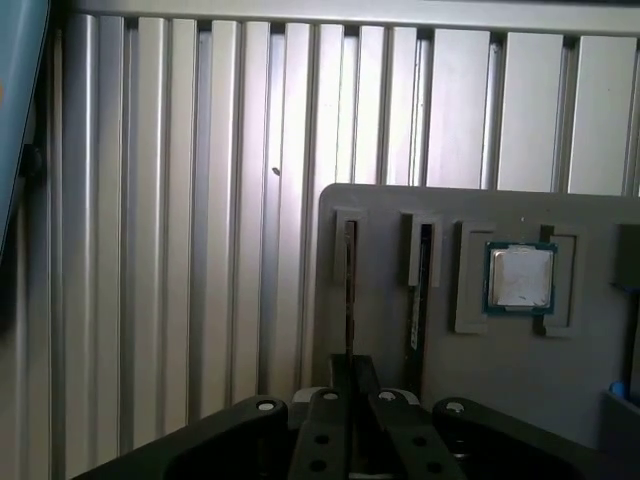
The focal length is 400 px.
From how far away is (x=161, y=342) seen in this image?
0.22 metres

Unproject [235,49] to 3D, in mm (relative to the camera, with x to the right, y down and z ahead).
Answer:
(-46, -105, 212)

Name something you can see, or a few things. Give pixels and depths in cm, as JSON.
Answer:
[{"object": "processor chip", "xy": [521, 277], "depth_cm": 19.9}, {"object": "thin card", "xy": [348, 300], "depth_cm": 19.7}, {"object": "grey holder", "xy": [385, 200], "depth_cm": 20.8}, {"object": "slatted metal counter", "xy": [179, 251], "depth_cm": 21.8}]

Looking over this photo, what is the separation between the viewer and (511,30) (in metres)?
0.21

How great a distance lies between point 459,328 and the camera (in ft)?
0.67

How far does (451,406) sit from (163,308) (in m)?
0.17

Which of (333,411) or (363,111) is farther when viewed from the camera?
(363,111)

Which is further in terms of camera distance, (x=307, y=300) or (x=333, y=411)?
(x=307, y=300)

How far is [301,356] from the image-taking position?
22.1cm

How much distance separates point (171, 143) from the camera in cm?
21.5

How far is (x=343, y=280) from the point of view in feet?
0.68

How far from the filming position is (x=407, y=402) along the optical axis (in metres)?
0.11

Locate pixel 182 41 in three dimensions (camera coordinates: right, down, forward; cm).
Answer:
(-7.5, -11.0, 21.2)

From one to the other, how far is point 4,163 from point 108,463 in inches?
6.45

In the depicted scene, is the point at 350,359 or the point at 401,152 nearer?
the point at 350,359

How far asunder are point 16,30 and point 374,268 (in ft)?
0.65

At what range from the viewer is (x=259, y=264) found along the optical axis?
0.715 ft

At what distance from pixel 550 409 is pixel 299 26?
0.819 ft
